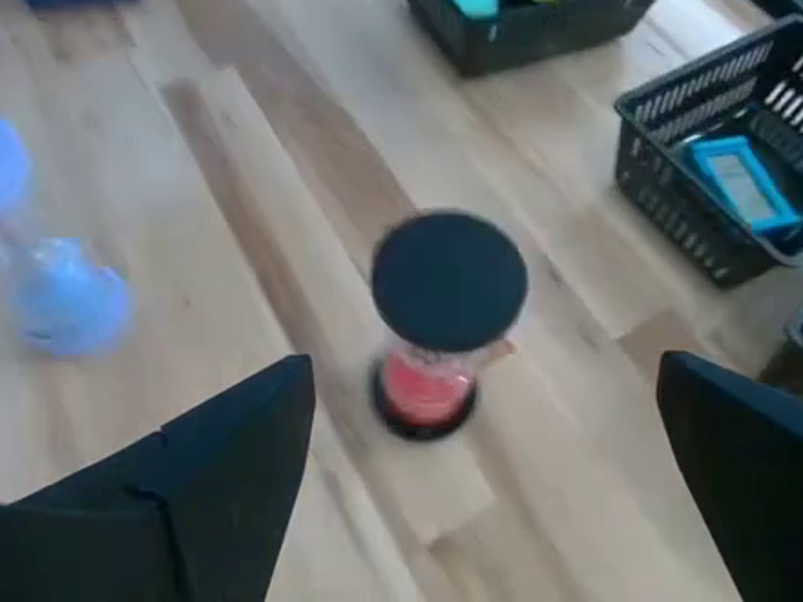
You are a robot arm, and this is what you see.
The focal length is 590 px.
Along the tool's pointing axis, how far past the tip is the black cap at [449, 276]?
approx. 0.065 metres
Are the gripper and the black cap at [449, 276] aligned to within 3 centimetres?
yes
